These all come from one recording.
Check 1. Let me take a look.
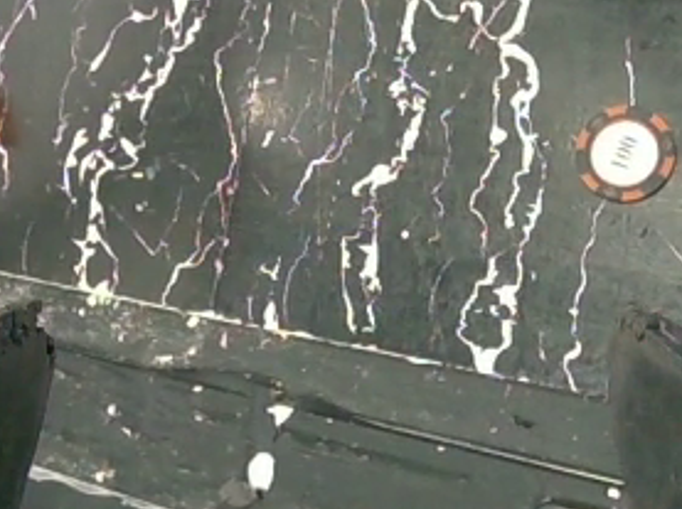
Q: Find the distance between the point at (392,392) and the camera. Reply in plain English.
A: 17.1 in or so.
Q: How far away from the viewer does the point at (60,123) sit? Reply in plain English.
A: The point at (60,123) sits about 20.5 in away.
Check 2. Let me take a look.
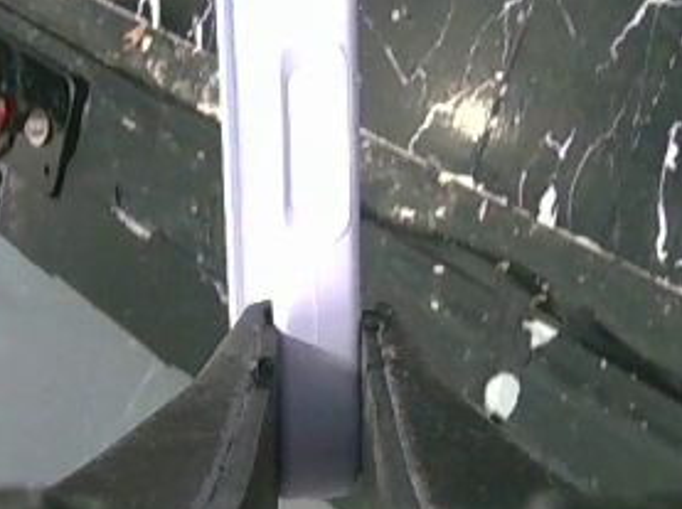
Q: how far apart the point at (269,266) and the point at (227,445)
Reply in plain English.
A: That's roughly 1.6 in.
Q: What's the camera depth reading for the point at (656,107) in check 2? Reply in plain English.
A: The point at (656,107) in check 2 sits about 11.8 in away.
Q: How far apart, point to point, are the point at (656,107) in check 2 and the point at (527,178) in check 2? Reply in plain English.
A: It's about 2.0 in.
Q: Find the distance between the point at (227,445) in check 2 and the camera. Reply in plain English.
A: Its depth is about 3.5 in.
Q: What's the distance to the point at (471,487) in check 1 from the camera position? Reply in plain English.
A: Close to 16.4 in.
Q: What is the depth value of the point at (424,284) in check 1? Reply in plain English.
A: I'd estimate 16.9 in.
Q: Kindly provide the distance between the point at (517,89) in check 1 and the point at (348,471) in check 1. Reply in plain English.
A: It's about 7.3 in.
